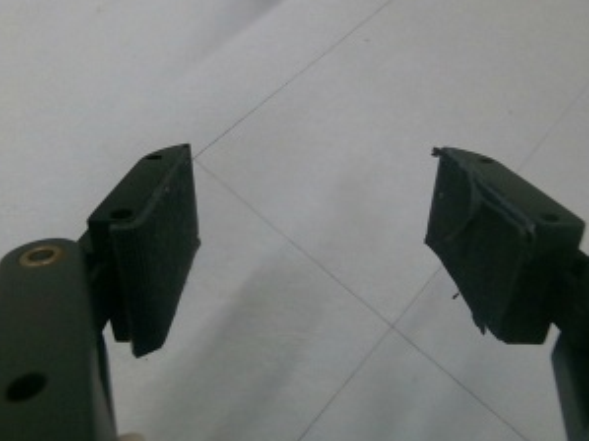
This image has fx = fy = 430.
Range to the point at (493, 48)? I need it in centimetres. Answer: 18.2 cm
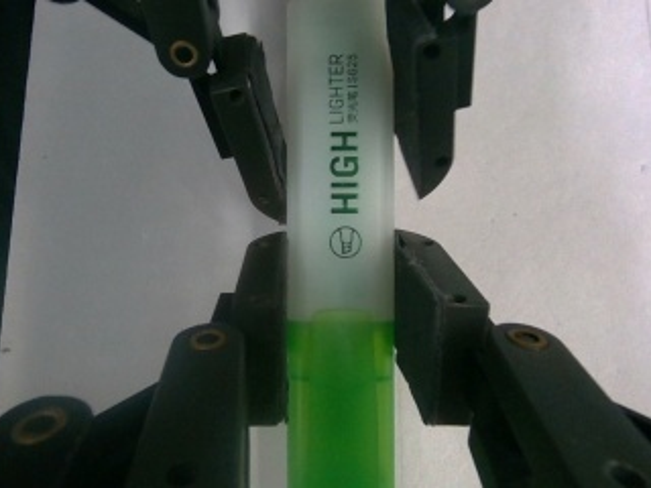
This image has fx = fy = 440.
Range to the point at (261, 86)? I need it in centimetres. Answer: 9.2 cm
